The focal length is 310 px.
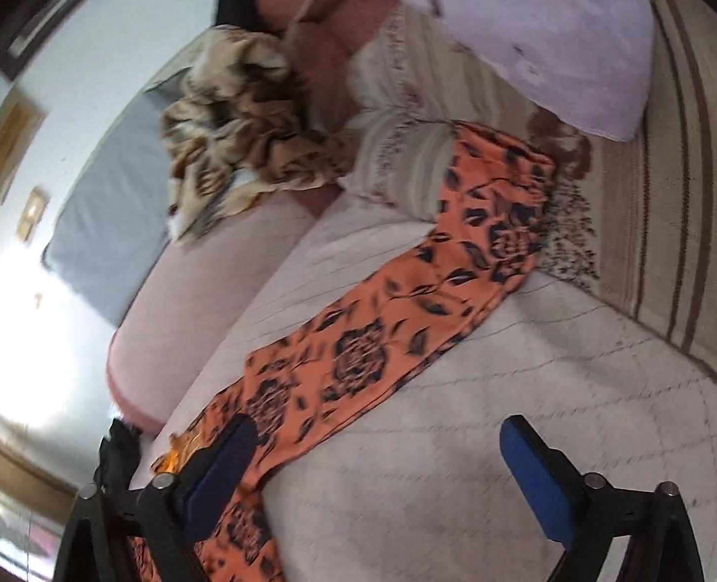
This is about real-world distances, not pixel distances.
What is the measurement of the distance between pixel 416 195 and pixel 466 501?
0.280m

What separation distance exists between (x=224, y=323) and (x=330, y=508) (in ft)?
1.772

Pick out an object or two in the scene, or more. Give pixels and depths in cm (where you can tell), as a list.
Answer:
- brown patterned blanket (235, 143)
- pink bolster (190, 294): 61.2 cm
- lilac pillow (545, 38)

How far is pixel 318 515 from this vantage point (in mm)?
179

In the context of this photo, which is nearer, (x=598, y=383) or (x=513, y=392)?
(x=598, y=383)

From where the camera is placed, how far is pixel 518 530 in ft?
0.337

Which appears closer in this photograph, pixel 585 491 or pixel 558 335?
pixel 585 491

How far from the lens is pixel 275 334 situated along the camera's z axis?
357mm

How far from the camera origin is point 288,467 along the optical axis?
22.8cm

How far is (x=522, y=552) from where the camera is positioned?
0.303ft

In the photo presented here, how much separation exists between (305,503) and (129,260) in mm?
760

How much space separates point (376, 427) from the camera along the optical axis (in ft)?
0.658

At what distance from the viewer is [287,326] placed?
34.9 centimetres

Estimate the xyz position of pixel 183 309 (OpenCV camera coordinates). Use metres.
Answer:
(-0.389, 0.030, 0.614)

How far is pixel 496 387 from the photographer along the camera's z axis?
0.544 feet

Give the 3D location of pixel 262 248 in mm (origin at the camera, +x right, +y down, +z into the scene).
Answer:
(-198, -90, 625)

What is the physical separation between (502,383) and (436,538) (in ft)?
0.325

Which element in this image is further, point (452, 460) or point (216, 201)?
point (216, 201)
